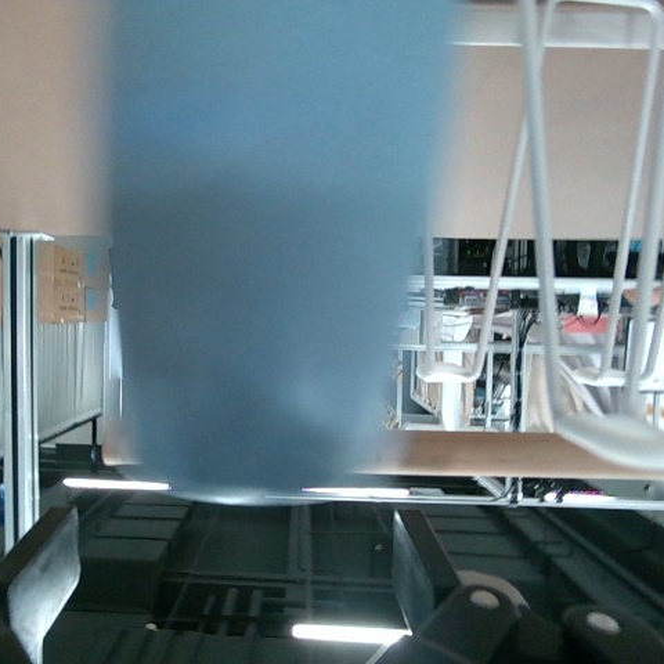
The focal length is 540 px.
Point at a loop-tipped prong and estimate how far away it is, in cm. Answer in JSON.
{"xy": [625, 436], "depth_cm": 12.0}
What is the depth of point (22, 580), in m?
0.117
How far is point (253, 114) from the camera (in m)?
0.123
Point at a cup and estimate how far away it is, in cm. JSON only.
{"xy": [266, 264], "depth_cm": 12.5}
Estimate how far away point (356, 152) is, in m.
0.127
